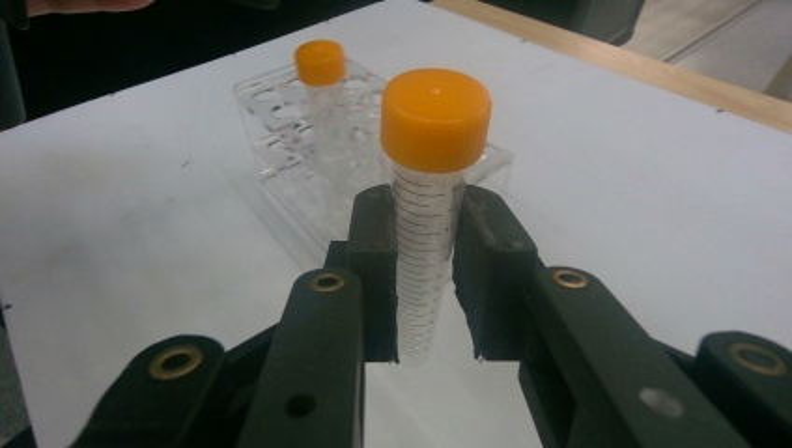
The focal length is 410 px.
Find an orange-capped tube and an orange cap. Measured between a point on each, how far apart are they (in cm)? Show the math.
Orange-capped tube: at (436, 135), depth ≈ 7.0 cm
Orange cap: at (320, 60), depth ≈ 16.4 cm
Difference in the image plane ≈ 6.3 cm
Depth difference = 16.4 - 7.0 = 9.4 cm
Distance = √(difference in the image plane² + depth difference²) = √(6.3² + 9.4²) = 11.3 cm
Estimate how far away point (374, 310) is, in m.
0.080
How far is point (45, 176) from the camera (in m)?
0.304
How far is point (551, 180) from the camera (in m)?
0.290
